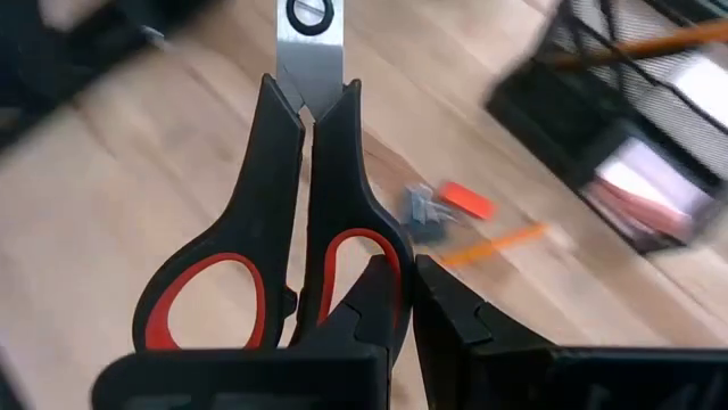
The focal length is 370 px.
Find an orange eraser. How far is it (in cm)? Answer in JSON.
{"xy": [456, 194], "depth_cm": 34.9}
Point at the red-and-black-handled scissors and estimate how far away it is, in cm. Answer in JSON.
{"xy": [246, 238], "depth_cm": 9.8}
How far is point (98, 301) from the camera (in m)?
0.35
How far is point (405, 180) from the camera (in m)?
0.36
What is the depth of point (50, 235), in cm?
37.4
